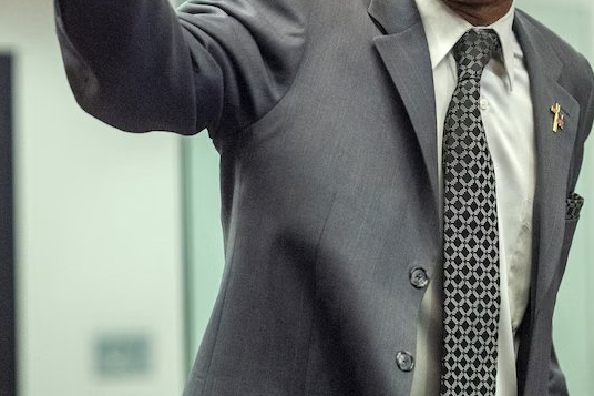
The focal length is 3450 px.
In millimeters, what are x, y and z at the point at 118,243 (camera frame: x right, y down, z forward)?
(-546, 139, 10544)

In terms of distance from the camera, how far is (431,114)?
3171mm

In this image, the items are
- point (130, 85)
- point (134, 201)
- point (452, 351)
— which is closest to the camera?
point (130, 85)

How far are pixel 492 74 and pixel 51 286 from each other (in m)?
7.33

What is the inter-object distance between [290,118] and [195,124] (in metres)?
0.25

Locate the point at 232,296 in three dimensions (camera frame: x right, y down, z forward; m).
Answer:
(-0.06, 0.09, 3.05)

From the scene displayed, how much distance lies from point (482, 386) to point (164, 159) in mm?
7257

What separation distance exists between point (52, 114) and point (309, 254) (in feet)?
25.4

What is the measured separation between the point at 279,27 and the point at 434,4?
0.32m

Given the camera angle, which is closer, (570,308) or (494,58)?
(494,58)

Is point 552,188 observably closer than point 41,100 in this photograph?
Yes

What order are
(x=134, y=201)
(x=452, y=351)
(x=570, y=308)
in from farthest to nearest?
1. (x=134, y=201)
2. (x=570, y=308)
3. (x=452, y=351)

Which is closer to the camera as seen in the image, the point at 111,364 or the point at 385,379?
the point at 385,379

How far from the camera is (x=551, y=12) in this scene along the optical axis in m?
7.55

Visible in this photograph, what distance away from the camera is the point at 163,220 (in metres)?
10.5

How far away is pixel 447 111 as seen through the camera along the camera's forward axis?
3261mm

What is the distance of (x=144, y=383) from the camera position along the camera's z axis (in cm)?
1041

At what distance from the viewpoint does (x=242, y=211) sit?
3.07m

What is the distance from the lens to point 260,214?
3.04 m

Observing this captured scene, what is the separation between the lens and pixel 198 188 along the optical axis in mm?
7118

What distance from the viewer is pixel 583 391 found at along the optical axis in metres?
7.67

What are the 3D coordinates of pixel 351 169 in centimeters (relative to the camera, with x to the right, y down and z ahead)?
(5, -3, 307)

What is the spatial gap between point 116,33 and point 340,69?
22.8 inches
